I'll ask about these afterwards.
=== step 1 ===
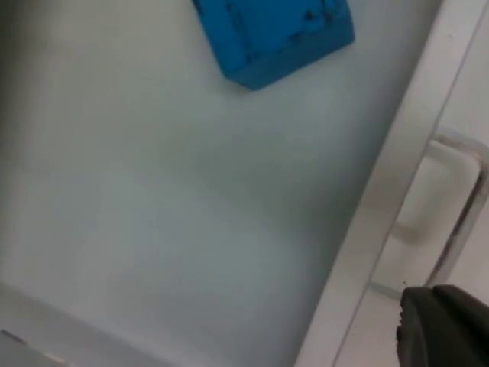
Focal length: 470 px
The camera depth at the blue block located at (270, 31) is 177 mm.
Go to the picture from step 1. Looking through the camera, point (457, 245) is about 204 mm away.
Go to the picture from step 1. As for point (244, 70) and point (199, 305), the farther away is point (199, 305).
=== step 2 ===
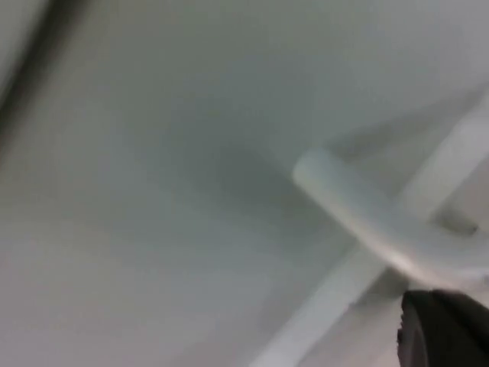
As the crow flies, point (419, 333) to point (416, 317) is 5 mm.
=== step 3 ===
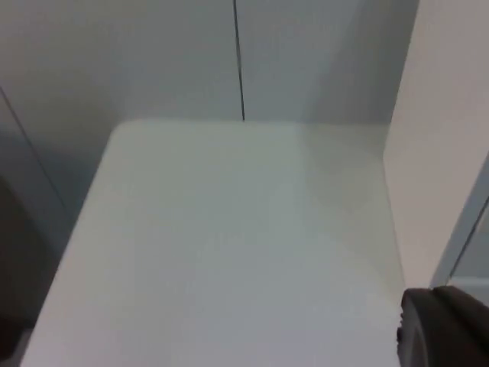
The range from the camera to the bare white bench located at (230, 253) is 604 mm.
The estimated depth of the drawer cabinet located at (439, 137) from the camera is 447 mm.
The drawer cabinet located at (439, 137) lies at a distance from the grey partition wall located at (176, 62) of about 400 mm.
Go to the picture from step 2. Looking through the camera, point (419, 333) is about 101 mm away.
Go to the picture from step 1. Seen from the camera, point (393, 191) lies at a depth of 167 mm.
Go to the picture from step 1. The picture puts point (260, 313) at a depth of 241 mm.
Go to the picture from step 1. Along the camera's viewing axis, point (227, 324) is 249 mm out.
